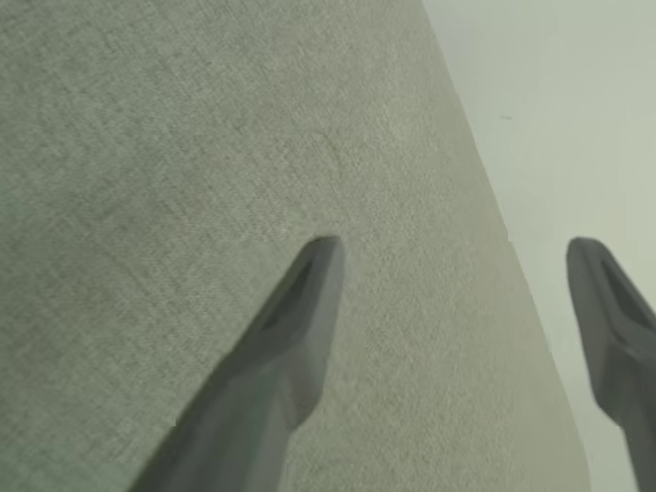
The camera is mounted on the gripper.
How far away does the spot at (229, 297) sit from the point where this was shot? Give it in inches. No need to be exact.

7 in.

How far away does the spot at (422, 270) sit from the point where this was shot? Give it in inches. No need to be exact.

11 in.

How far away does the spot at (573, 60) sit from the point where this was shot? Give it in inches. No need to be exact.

23 in.

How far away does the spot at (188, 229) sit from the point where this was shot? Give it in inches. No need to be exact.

7 in.

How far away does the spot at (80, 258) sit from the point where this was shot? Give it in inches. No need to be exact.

6 in.

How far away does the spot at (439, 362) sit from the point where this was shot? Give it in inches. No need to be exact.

11 in.

